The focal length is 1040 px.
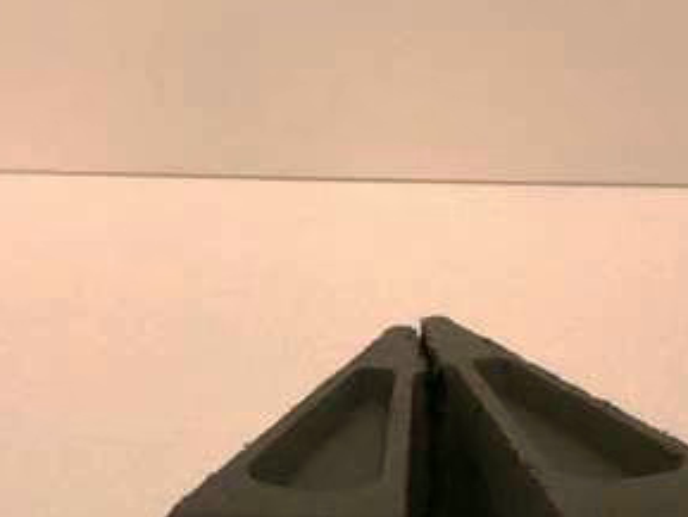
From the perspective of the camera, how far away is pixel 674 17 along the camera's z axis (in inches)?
23.45

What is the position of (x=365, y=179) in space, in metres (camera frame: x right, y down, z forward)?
(0.015, -0.053, 0.689)

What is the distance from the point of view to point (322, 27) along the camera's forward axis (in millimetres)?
608

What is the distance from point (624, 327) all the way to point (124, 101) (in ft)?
1.10

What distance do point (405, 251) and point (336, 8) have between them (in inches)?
6.14

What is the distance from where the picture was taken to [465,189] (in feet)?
2.25

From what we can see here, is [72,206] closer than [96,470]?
No

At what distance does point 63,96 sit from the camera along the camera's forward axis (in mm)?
650

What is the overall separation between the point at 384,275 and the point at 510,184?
0.395ft

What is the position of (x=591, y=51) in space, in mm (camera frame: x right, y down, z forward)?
(149, -125, 613)

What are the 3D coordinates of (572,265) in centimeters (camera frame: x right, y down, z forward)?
(14.1, 0.4, 64.0)

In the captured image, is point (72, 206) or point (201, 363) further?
point (72, 206)

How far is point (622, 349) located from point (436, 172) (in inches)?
6.70

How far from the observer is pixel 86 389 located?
571 mm

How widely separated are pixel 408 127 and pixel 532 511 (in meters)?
0.58

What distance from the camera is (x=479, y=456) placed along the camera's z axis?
0.11m

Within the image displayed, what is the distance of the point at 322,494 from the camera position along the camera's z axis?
0.09 m

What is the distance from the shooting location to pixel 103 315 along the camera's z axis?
0.61 m

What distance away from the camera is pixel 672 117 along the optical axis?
0.65 meters

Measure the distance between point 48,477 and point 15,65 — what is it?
0.848 ft
